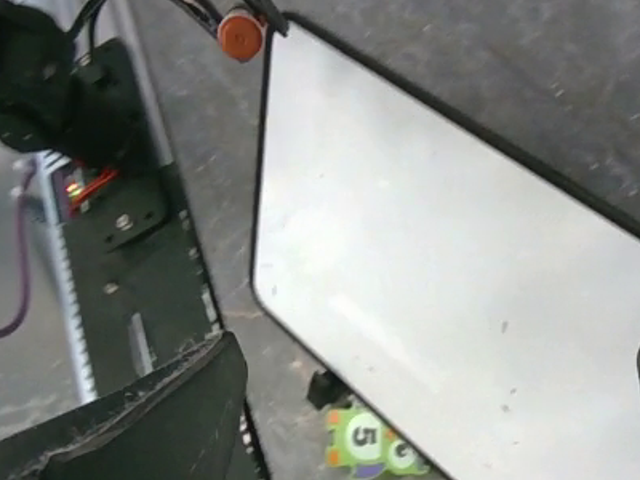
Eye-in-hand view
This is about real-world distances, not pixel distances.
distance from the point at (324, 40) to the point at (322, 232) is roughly 10.9cm
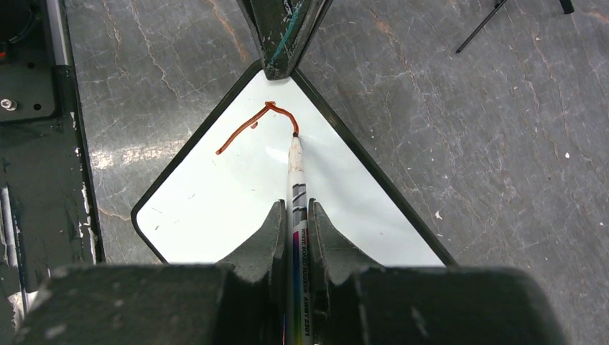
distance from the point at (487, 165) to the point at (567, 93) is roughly 16.2cm
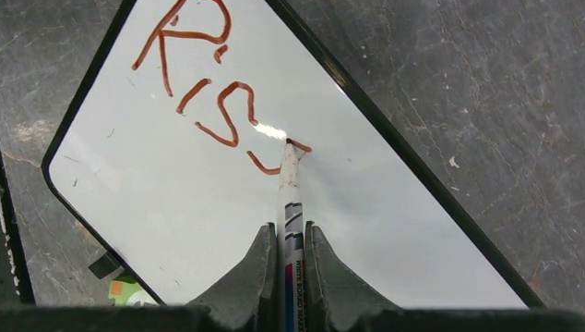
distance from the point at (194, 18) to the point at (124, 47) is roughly 4.8cm
